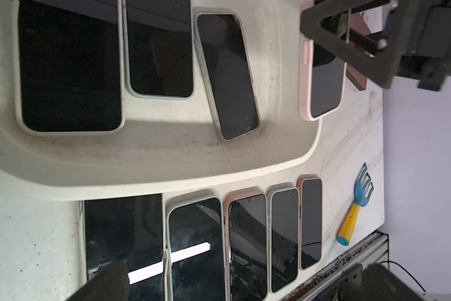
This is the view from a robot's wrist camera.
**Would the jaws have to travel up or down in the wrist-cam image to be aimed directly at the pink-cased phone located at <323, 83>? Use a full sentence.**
From the wrist cam's viewpoint, getting the tool on the pink-cased phone located at <323, 83> means going up.

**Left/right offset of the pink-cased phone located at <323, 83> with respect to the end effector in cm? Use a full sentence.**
I need to move sideways to line up with the pink-cased phone located at <323, 83>, and the move is 7.0 cm right.

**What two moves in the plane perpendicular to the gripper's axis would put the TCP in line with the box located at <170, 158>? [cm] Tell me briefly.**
Go 8.5 cm left and 4.9 cm down.

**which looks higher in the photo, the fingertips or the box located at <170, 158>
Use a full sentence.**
In the photo, the box located at <170, 158> appears higher than the fingertips.

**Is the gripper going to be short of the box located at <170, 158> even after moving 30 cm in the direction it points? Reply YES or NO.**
NO.

